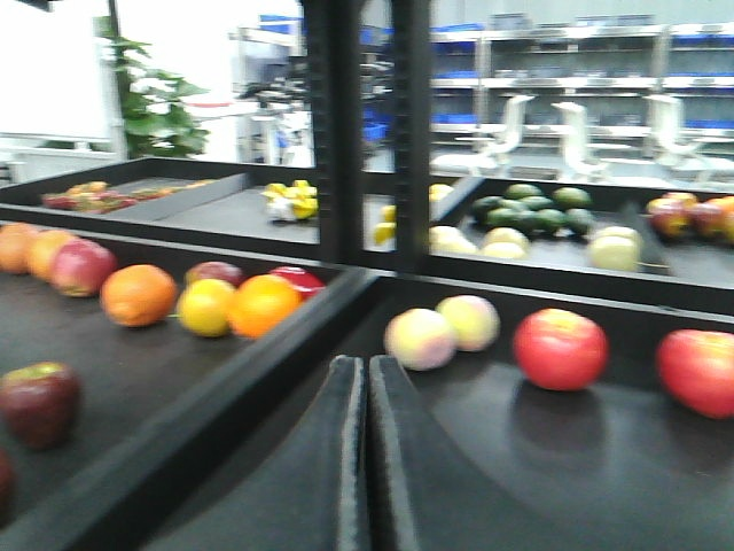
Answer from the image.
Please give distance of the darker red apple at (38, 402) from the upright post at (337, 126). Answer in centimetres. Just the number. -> 53.6
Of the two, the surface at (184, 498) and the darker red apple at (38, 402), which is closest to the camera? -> surface at (184, 498)
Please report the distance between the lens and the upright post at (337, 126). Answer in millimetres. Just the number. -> 864
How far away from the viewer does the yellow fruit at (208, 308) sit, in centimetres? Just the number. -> 77.7
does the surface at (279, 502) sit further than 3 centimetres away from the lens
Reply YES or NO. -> YES
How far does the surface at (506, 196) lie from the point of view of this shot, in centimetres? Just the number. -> 151.2
